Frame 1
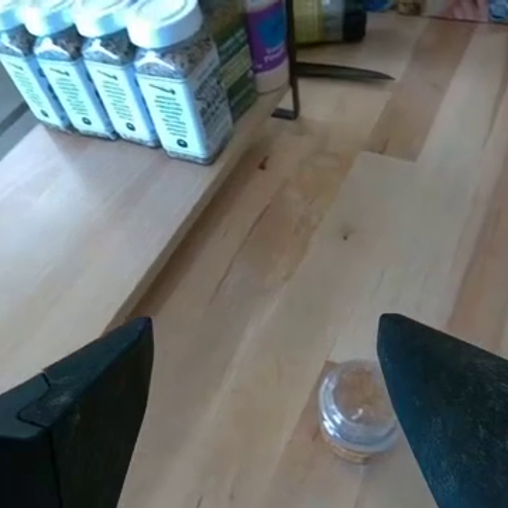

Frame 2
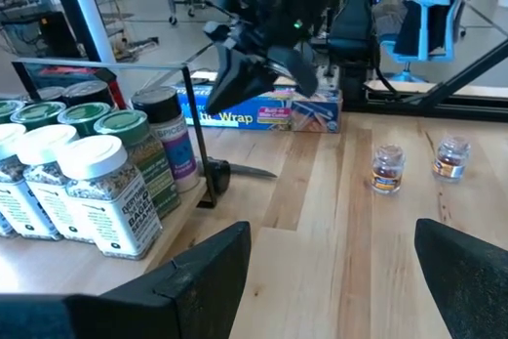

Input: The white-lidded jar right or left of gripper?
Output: Left.
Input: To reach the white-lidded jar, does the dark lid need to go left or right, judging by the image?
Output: Left.
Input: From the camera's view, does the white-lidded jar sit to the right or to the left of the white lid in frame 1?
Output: Left.
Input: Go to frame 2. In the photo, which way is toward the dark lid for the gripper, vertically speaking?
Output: Up.
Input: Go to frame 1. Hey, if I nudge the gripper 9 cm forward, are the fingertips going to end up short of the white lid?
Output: Yes.
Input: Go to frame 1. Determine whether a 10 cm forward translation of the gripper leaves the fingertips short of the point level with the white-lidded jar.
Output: Yes.
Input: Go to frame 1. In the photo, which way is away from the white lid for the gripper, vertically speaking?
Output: Down.
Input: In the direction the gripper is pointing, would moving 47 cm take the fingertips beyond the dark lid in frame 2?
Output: Yes.
